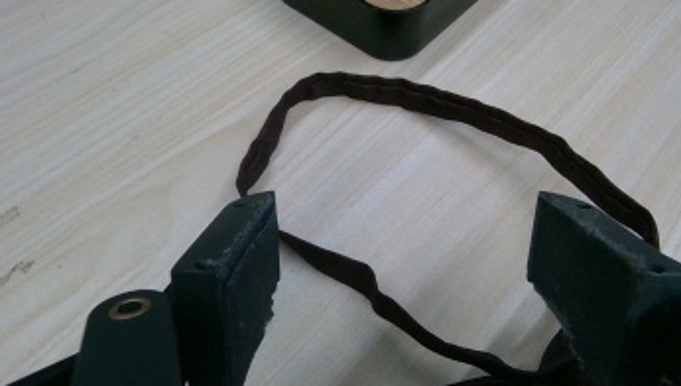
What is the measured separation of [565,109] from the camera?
7.71 inches

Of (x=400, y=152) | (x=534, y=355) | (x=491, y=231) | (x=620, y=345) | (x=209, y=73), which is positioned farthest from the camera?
(x=209, y=73)

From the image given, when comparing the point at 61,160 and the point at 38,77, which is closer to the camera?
the point at 61,160

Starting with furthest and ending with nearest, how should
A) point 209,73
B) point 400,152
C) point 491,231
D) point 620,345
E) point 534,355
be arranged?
point 209,73, point 400,152, point 491,231, point 534,355, point 620,345

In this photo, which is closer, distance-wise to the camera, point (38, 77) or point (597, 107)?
point (597, 107)

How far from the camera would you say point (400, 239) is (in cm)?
16.8

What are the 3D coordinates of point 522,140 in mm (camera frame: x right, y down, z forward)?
(82, -23, 186)

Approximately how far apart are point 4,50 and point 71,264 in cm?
13.8

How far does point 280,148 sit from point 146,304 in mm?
129

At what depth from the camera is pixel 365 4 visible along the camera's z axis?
0.19 m

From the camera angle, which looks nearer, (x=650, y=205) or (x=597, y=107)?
(x=650, y=205)

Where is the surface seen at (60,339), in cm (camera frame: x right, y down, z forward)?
(-10.0, 5.2, 15.7)

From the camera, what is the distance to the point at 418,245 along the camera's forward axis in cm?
16.7

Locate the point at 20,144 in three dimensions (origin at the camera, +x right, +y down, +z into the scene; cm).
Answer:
(-14.4, -2.2, 20.1)

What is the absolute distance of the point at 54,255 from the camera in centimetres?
17.3

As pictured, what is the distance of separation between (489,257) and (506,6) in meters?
0.15

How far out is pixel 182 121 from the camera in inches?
7.98

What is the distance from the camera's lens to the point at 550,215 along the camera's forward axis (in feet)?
0.29

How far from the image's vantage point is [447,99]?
19.8 centimetres

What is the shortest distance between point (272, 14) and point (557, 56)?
15.4 cm

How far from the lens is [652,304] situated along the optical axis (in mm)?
63

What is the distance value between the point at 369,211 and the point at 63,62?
6.99 inches
